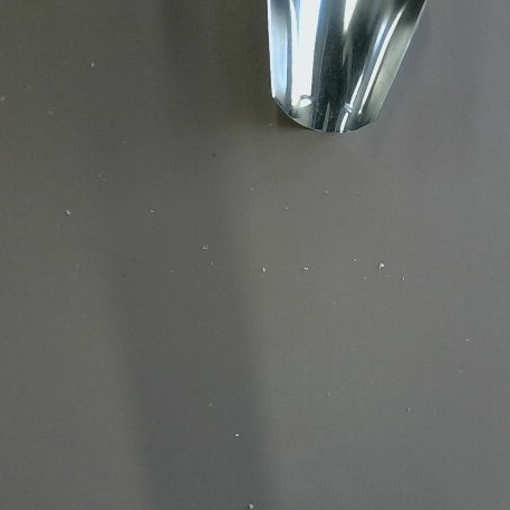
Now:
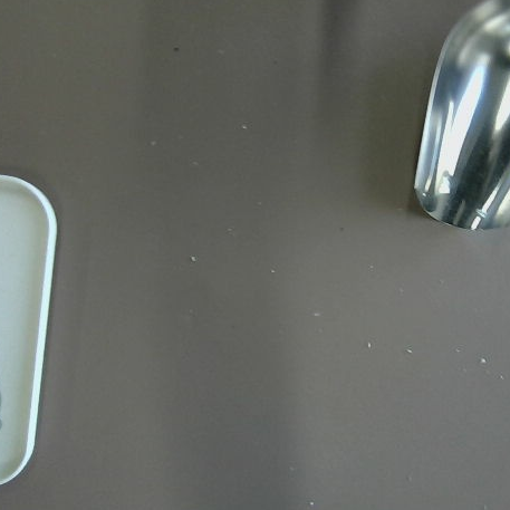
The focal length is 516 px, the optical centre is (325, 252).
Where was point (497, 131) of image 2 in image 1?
[347, 24]
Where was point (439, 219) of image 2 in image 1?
[308, 126]
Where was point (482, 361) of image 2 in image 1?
[381, 265]
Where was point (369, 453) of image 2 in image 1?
[285, 376]
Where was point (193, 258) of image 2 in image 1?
[68, 211]
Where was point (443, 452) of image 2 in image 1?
[358, 363]
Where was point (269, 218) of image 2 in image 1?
[137, 156]
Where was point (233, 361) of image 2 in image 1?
[131, 308]
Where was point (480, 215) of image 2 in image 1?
[348, 111]
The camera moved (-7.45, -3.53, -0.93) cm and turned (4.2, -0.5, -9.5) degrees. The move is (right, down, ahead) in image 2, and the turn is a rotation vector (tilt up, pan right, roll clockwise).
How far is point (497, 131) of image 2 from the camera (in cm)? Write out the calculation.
In image 1: (347, 24)
Lens distortion: small
With the camera's turn undone = (347, 24) rotated by (-4.2, 0.5, 9.5) degrees = (384, 74)
Disparity in x = 384 - 497 = -113 px
Pixels from centre = 384 - 325 = 59 px
Depth = (focal length · move right - pixels from centre · move ahead) / disparity = (516 · (-7.45) - 59 · (-0.93)) / (-113) = (-3844.2 - (-54.87)) / (-113) = -3789.33 / (-113) = 33.5 cm
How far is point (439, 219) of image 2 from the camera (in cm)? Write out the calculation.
In image 1: (308, 126)
Lens distortion: small
With the camera's turn undone = (308, 126) rotated by (-4.2, 0.5, 9.5) degrees = (330, 165)
Disparity in x = 330 - 439 = -109 px
Pixels from centre = 330 - 325 = 5 px
Depth = (focal length · move right - pixels from centre · move ahead) / disparity = (516 · (-7.45) - 5 · (-0.93)) / (-109) = (-3844.2 - (-4.65)) / (-109) = -3839.55 / (-109) = 35.2 cm
